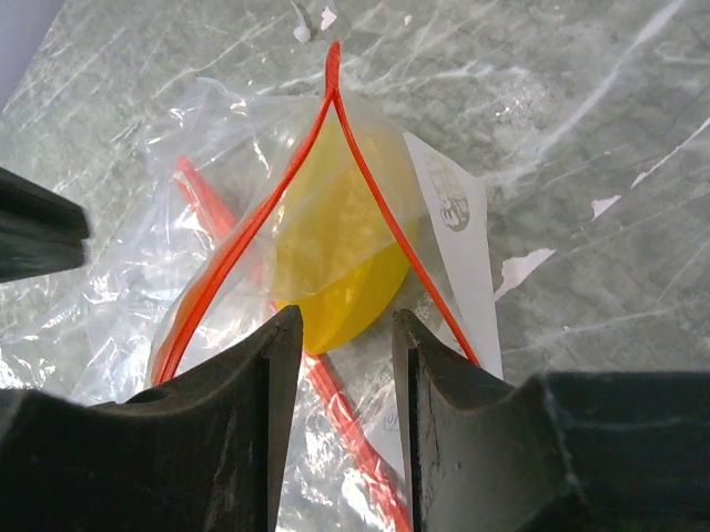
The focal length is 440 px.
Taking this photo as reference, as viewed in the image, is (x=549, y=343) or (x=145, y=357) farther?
(x=145, y=357)

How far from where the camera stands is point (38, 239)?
130 mm

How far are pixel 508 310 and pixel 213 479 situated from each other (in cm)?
13.3

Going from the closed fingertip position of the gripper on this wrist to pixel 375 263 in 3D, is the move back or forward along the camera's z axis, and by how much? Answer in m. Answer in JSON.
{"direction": "forward", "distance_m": 0.021}

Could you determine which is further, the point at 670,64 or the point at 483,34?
the point at 483,34

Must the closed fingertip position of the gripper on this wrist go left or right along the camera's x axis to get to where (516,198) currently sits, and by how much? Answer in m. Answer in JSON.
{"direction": "right", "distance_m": 0.065}

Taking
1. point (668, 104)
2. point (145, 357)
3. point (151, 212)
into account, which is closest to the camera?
point (668, 104)

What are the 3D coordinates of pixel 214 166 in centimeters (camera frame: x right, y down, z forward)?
(-9.3, -6.0, 27.2)

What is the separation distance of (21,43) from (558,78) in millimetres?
565

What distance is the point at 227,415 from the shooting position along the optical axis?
72 mm

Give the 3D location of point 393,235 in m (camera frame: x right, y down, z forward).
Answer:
(0.012, -0.011, 0.169)

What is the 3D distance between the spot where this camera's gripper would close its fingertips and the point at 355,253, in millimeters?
28

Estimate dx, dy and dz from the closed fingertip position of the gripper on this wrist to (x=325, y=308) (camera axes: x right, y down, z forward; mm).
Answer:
(-12, 1, 24)

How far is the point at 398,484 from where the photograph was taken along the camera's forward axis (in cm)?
18.3

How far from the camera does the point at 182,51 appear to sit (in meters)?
0.315

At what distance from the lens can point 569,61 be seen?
173mm

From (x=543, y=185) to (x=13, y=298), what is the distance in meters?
0.456

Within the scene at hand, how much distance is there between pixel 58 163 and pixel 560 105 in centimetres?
41.8

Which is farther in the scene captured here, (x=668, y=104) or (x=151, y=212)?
(x=151, y=212)

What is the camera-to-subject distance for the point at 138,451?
0.158 ft

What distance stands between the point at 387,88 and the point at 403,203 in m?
0.075

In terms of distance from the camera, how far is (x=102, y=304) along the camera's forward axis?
1.041 ft

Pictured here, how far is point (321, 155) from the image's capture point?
16.6 cm

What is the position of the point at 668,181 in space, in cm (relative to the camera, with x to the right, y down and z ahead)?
(10.6, -2.8, 15.0)

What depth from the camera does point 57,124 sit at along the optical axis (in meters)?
0.405

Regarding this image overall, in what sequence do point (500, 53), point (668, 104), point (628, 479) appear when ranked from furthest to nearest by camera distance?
point (500, 53) → point (668, 104) → point (628, 479)

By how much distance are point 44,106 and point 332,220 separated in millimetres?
420
